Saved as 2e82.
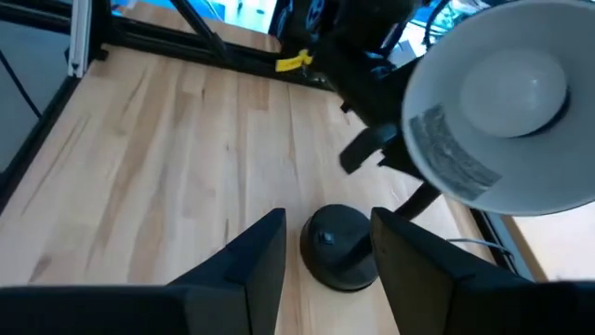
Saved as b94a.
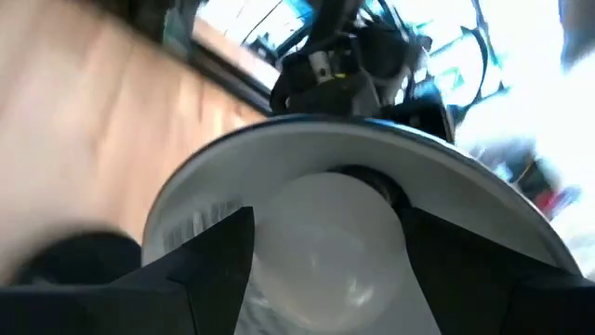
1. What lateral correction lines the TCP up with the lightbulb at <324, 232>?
From here, 0.3cm to the left.
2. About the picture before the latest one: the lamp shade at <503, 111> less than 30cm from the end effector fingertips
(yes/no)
Yes
